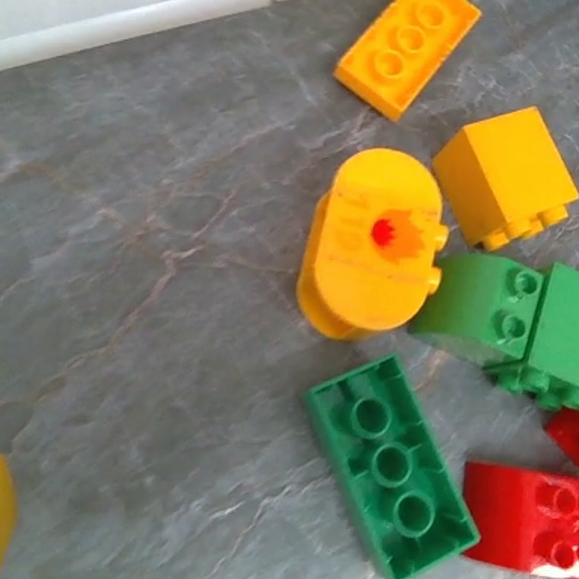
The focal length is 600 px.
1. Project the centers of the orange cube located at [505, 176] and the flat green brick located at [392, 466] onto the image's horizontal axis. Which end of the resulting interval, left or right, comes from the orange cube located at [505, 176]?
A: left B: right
B
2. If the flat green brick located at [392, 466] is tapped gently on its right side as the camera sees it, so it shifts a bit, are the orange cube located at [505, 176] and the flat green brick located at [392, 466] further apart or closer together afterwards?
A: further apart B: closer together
A
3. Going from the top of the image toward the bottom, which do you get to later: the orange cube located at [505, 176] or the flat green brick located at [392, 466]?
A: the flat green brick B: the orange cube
A
